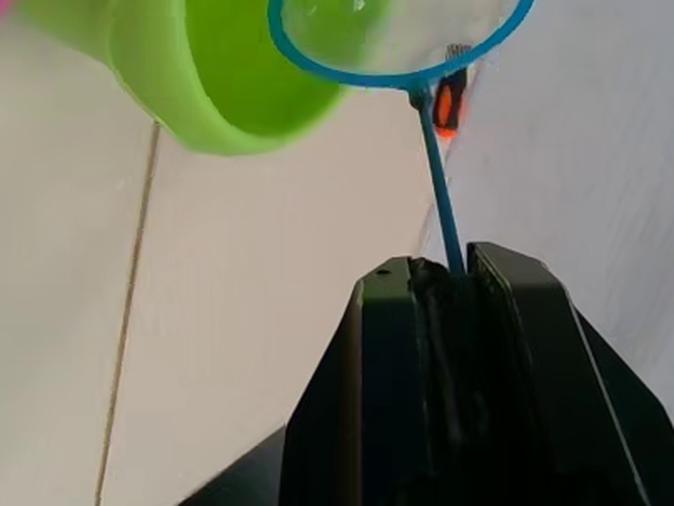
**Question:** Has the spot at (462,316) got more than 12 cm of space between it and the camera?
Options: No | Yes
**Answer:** No

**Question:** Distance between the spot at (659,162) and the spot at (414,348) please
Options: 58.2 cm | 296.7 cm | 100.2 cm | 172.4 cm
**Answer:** 58.2 cm

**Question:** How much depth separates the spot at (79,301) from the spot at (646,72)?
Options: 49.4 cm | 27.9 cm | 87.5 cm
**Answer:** 27.9 cm

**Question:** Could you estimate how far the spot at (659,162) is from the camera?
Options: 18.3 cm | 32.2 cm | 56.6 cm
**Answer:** 56.6 cm

